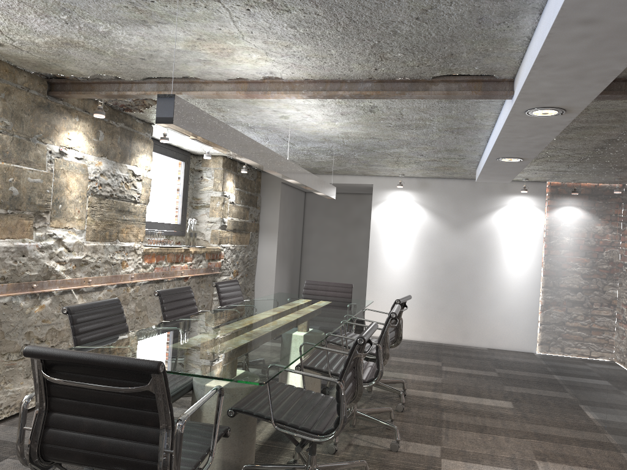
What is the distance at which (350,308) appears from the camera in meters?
4.27

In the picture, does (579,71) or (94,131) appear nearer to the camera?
(579,71)

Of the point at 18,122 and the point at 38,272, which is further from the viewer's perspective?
the point at 38,272

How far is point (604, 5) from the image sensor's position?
1.68 m

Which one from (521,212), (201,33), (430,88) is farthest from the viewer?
(521,212)

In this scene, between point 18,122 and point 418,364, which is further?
point 418,364

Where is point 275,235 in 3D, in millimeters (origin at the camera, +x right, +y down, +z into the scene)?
(-536, 4, 7610)

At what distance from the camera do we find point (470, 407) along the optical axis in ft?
14.0

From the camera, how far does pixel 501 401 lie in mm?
4471

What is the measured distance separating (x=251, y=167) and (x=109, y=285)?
3380 millimetres

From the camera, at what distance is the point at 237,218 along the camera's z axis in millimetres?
6845

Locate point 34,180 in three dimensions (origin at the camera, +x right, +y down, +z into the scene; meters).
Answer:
(-1.76, -0.35, 3.43)

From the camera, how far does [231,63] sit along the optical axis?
2.94 meters

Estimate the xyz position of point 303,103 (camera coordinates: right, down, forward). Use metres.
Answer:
(-0.07, -0.89, 3.67)

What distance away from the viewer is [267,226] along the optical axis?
7.64 metres

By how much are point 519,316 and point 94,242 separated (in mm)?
5154

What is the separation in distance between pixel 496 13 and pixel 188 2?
1218 mm

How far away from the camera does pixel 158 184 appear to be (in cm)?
568

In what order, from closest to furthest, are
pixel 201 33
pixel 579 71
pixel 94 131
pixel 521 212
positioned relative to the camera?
pixel 579 71, pixel 201 33, pixel 94 131, pixel 521 212

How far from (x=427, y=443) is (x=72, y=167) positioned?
300 cm

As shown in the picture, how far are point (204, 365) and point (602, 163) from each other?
3.74 m

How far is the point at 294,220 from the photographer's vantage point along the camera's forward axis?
8414mm

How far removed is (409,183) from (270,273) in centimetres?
228
